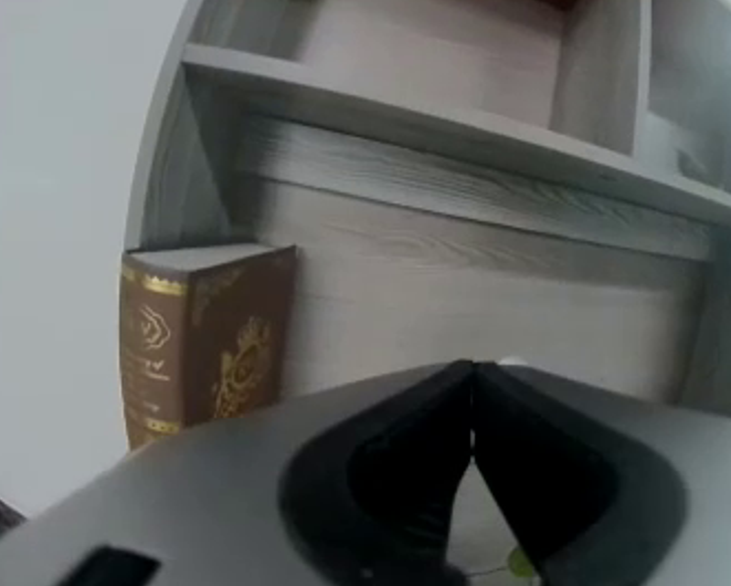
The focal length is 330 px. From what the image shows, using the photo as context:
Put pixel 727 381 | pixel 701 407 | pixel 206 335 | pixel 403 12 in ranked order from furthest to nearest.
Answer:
pixel 701 407
pixel 727 381
pixel 403 12
pixel 206 335

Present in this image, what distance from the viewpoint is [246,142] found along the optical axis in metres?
0.28

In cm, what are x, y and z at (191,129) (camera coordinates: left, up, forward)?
(11.9, 9.8, 19.9)

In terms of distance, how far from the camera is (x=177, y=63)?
0.16 meters

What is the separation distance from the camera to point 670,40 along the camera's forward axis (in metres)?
0.20

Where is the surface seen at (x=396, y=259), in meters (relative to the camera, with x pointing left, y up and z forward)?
(-0.029, 0.031, 0.320)

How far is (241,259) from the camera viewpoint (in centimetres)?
21.7

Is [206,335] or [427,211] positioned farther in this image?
[427,211]

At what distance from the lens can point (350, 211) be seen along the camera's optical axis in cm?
30.9

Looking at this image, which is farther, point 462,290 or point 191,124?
point 462,290

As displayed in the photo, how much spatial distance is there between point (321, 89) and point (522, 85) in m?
0.24

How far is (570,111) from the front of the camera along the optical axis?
241 mm

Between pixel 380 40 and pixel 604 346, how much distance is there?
433mm

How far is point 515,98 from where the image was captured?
0.903 ft

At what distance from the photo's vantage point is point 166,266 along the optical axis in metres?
0.17

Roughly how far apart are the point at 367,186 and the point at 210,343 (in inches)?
6.98

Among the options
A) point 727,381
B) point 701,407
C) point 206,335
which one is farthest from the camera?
point 701,407

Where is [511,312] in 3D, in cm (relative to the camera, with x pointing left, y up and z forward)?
(-15.1, -2.6, 33.5)

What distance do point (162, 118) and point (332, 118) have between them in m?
0.12

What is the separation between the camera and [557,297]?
0.33m

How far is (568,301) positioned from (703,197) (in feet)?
0.60

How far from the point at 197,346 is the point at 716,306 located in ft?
1.89

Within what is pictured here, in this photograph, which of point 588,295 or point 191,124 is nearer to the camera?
point 191,124
